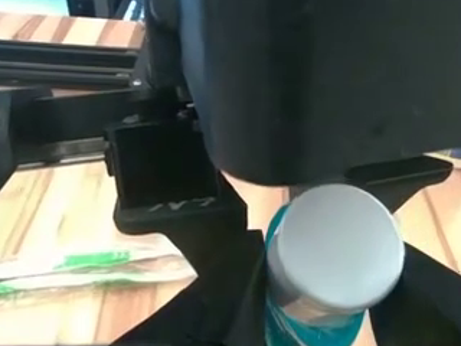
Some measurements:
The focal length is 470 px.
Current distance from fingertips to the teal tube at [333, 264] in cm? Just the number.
3.2
